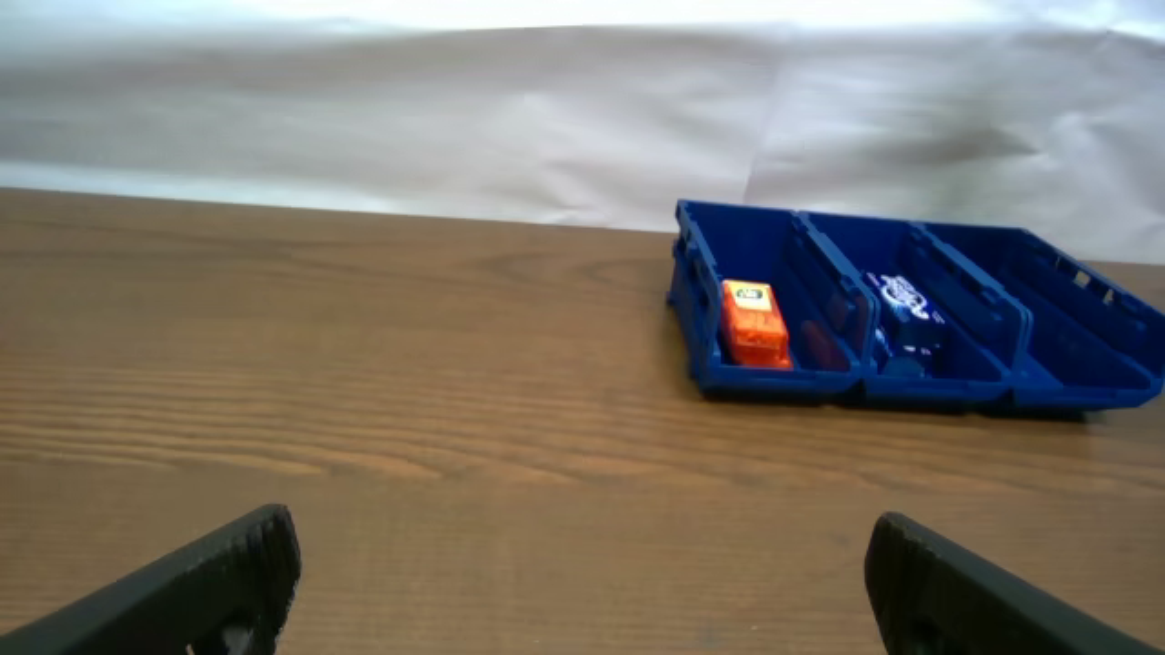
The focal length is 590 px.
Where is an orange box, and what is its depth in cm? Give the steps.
Location: (754, 328)
Edges: (721, 324), (785, 324)
Size in pixels = 785 - 721 = 64 px
Actual size ~ 4.2 cm
Distance = focal length * actual size / size in pixels = 590 * 4.2 / 64 = 38.7 cm
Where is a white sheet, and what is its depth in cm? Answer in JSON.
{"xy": [512, 110], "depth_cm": 56.2}
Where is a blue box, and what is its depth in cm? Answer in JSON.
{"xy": [1053, 337], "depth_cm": 44.0}
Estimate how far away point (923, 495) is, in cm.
33.7
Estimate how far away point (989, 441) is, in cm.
38.3
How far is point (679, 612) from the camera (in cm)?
26.5
